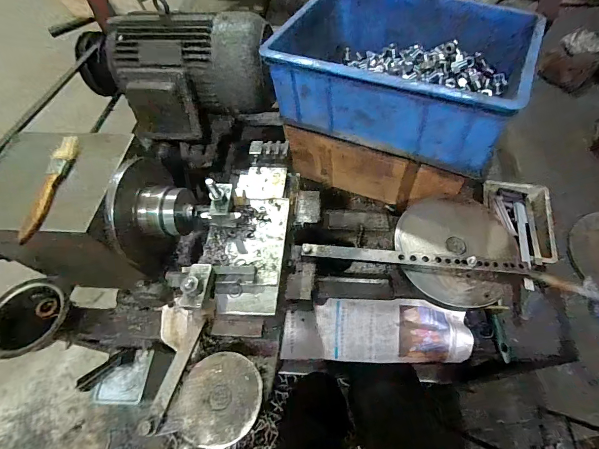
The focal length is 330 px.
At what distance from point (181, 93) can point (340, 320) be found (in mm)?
491

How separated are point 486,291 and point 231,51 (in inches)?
23.23

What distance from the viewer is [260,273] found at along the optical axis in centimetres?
44.9

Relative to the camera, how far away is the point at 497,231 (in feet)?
1.653

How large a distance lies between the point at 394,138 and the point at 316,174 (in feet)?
0.722

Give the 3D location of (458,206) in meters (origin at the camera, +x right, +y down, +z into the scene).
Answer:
(0.271, -0.031, 0.535)

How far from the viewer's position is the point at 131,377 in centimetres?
67.1

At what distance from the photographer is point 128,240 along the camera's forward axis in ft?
1.510

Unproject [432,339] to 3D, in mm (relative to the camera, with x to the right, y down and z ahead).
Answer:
(222, 190, 534)

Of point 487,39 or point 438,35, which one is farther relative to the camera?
point 438,35

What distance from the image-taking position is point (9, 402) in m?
1.363

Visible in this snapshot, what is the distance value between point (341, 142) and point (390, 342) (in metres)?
0.364

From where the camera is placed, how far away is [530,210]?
0.644 metres

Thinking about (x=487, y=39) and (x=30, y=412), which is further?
(x=30, y=412)

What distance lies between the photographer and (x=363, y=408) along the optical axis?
0.557 meters

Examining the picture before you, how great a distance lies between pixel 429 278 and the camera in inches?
18.89

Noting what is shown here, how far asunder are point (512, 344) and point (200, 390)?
0.515 meters

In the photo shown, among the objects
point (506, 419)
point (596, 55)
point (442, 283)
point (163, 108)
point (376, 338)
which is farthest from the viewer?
point (596, 55)

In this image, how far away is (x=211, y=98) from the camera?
673 mm

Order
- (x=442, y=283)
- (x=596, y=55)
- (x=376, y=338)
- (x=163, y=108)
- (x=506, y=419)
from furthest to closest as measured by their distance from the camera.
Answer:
(x=596, y=55)
(x=506, y=419)
(x=163, y=108)
(x=376, y=338)
(x=442, y=283)

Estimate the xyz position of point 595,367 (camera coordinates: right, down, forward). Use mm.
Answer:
(1005, 485, 1042)

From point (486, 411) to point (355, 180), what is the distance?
0.967 meters
